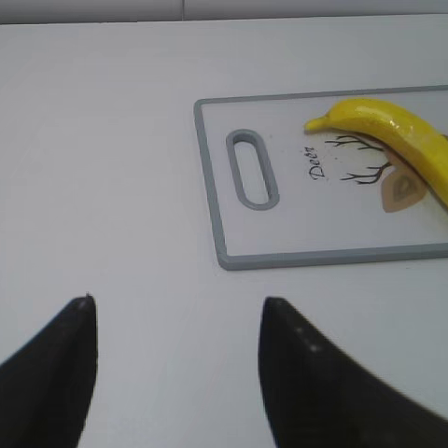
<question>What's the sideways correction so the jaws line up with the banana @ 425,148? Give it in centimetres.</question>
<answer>right by 23.6 cm</answer>
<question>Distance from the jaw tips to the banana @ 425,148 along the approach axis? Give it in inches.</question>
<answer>12.9 in</answer>
